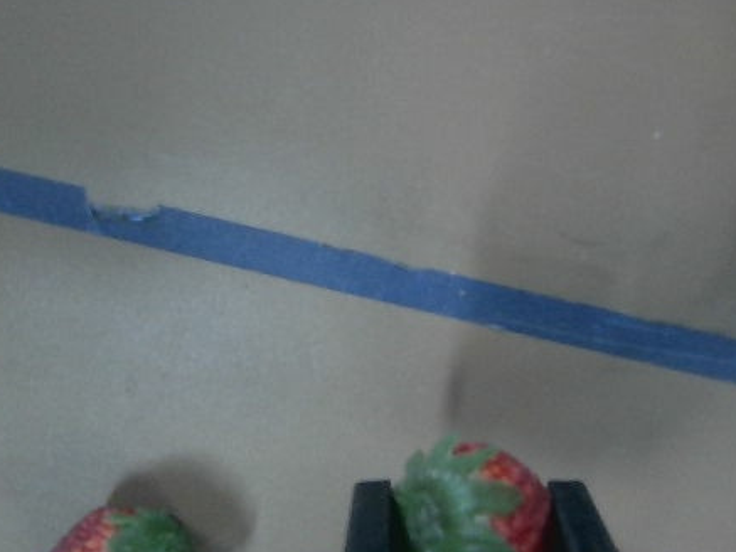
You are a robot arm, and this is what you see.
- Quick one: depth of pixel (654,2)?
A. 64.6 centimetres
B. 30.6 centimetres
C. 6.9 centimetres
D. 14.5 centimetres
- D.
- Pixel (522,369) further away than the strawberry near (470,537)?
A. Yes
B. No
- A.
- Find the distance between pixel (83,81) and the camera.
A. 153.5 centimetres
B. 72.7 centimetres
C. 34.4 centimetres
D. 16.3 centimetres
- D.
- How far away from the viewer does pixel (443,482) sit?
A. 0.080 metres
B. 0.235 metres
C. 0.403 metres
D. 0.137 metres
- D.
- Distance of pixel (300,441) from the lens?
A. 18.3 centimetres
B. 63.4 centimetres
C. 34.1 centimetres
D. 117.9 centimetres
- A.
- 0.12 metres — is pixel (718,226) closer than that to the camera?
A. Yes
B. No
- B.
